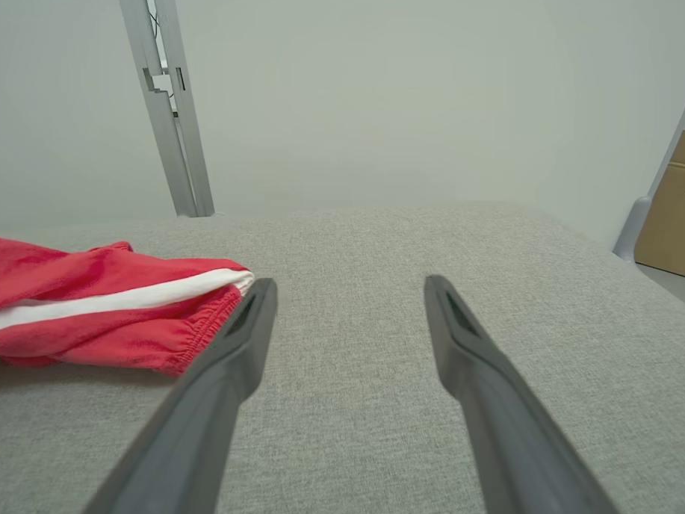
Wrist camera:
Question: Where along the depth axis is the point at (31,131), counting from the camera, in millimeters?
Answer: 614 mm

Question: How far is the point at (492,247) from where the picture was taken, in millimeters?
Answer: 366 mm

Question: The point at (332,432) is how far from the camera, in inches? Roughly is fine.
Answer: 8 in

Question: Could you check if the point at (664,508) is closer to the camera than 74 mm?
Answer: no

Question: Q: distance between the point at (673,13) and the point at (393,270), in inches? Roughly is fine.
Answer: 30 in

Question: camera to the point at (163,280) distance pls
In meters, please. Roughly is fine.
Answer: 0.24 m

